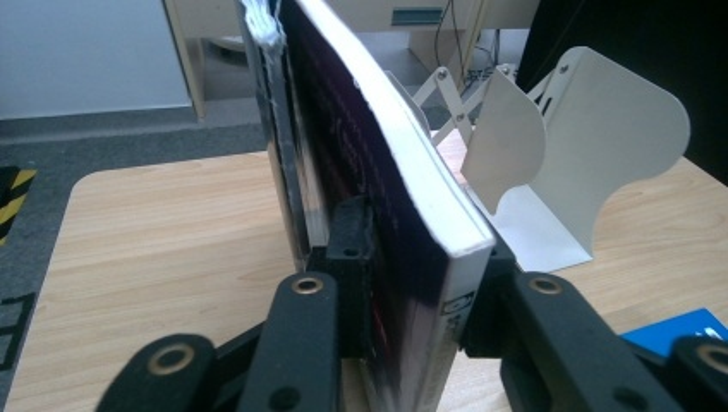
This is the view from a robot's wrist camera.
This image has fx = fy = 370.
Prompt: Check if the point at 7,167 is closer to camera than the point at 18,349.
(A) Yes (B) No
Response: (B) No

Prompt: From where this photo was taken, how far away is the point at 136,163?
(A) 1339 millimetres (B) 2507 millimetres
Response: (A) 1339 millimetres

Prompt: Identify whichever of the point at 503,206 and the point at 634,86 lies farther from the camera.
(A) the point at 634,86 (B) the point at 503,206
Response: (B) the point at 503,206

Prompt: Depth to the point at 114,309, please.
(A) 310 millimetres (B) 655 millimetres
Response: (A) 310 millimetres

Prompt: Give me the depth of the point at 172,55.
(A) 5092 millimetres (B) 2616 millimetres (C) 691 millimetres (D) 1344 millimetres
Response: (D) 1344 millimetres

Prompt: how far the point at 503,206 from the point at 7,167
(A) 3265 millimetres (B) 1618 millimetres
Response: (B) 1618 millimetres

